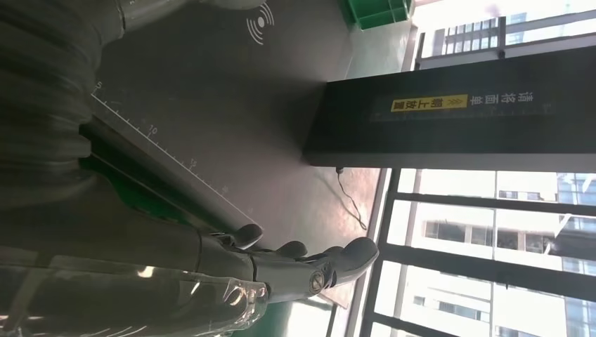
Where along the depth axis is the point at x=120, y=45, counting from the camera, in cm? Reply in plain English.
Close to 21.4 cm.

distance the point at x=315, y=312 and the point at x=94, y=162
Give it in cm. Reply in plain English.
Roughly 49.8 cm.

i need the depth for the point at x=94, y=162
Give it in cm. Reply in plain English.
That's 24.2 cm.

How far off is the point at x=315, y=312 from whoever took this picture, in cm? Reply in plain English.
It's about 59.7 cm away.

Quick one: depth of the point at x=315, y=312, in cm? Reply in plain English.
It's roughly 59.6 cm from the lens.

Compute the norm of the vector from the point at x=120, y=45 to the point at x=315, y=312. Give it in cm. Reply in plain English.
~55.5 cm

